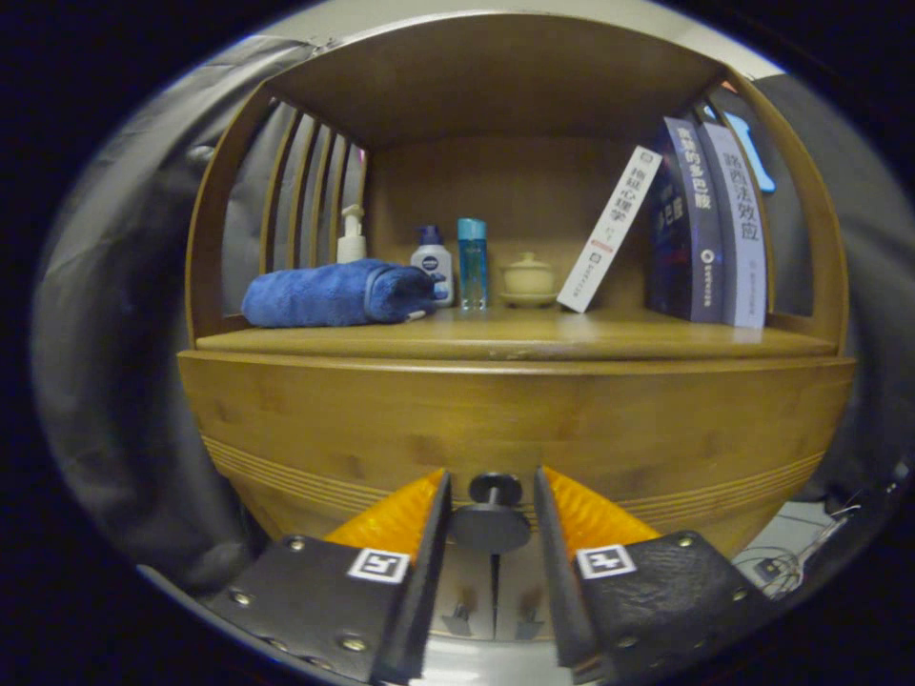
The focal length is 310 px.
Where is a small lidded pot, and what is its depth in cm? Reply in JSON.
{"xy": [529, 278], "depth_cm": 38.5}
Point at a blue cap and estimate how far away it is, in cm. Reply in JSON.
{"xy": [430, 236], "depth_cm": 41.7}
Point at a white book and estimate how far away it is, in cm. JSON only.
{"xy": [610, 229], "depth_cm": 29.6}
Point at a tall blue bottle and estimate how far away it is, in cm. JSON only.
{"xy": [472, 263], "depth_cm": 40.8}
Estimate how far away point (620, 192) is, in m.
0.282
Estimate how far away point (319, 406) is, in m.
0.159
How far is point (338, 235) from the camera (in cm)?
40.6
